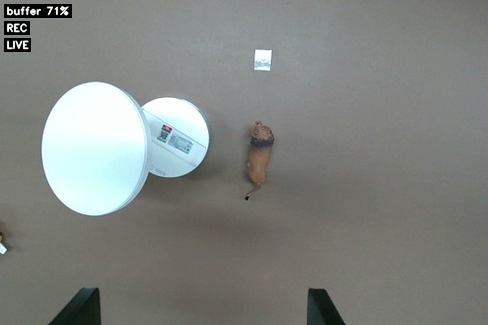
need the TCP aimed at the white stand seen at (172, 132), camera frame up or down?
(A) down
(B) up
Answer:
B
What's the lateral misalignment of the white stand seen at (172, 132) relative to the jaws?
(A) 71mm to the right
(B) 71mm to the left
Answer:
B
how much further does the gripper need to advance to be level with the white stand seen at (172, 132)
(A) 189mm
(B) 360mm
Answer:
B
